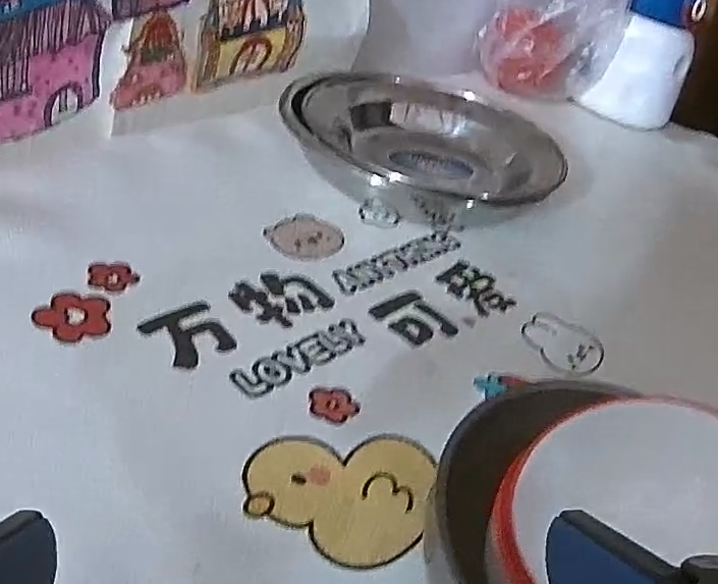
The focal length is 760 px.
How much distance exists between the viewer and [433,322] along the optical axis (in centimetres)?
33.4

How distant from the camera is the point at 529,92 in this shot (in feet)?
1.965

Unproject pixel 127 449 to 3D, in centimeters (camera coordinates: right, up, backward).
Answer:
(-7.5, -5.1, -23.6)

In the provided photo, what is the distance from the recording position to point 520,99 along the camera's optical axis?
60.9 centimetres

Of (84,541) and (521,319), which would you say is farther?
(521,319)

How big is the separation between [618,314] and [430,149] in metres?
0.154

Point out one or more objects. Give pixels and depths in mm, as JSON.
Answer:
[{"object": "bowl", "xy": [686, 475], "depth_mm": 194}]

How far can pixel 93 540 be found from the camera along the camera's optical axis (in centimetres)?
20.5

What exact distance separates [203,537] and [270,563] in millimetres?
22

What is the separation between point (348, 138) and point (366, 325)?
14.5 cm

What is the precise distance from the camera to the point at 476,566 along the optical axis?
0.178m

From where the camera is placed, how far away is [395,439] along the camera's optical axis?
0.892 feet

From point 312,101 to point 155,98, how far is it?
0.296 ft

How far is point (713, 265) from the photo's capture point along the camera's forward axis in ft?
1.495

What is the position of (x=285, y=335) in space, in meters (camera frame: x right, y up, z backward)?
(-0.029, -0.017, -0.303)

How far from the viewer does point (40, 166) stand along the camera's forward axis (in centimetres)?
35.8

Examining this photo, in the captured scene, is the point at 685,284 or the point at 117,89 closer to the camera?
the point at 117,89

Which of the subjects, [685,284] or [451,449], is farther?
[685,284]
